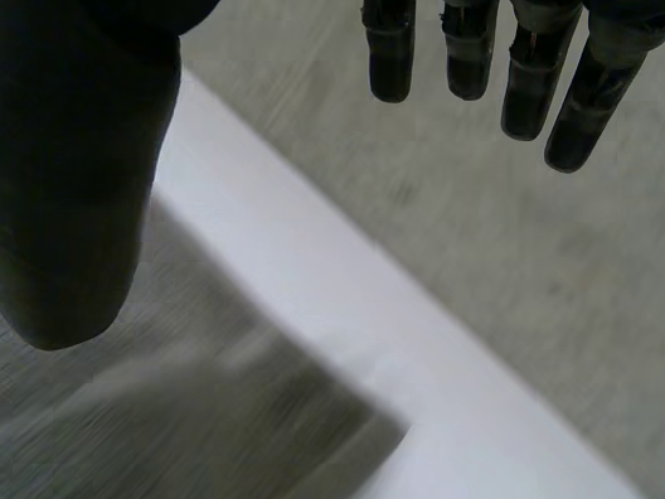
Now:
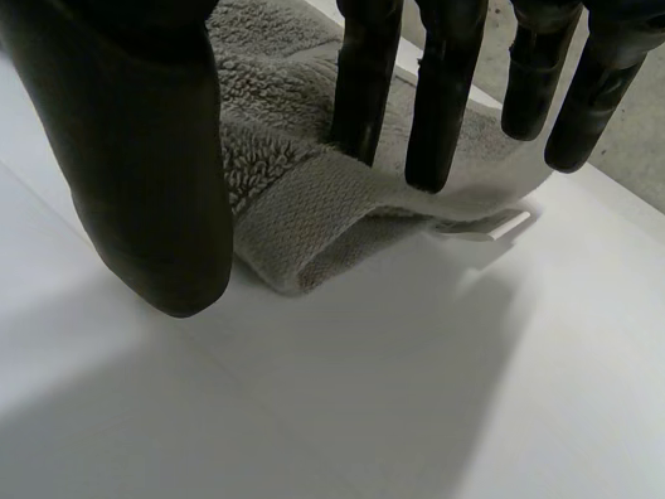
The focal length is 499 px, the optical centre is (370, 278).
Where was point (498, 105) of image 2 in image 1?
[400, 275]
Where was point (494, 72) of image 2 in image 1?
[401, 243]
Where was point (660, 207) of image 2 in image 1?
[538, 392]
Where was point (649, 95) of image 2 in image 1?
[533, 291]
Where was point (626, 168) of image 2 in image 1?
[511, 352]
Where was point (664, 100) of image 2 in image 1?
[545, 298]
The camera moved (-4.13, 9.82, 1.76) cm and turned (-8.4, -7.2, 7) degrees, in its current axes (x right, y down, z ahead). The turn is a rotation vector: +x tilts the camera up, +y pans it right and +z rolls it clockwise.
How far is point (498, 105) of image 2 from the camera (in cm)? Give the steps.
Match in image 1: (400, 275)
Lens distortion: small
Without the rotation = (400, 275) rotated by (8.4, 7.2, -7) degrees = (459, 193)
Parallax in y = 193 - 105 = 88 px
Pixels from centre = 193 - 278 = -85 px
Depth = (focal length * move down - pixels from centre * move ahead) / parallax = (499 * 9.82 - (-85) * 1.76) / 88 = (4900.18 - (-149.6)) / 88 = 5049.78 / 88 = 57.4 cm
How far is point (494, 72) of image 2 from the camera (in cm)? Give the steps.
Match in image 1: (401, 243)
Lens distortion: small
Without the rotation = (401, 243) rotated by (8.4, 7.2, -7) degrees = (457, 160)
Parallax in y = 160 - 72 = 88 px
Pixels from centre = 160 - 278 = -118 px
Depth = (focal length * move down - pixels from centre * move ahead) / parallax = (499 * 9.82 - (-118) * 1.76) / 88 = (4900.18 - (-207.68)) / 88 = 5107.86 / 88 = 58.0 cm
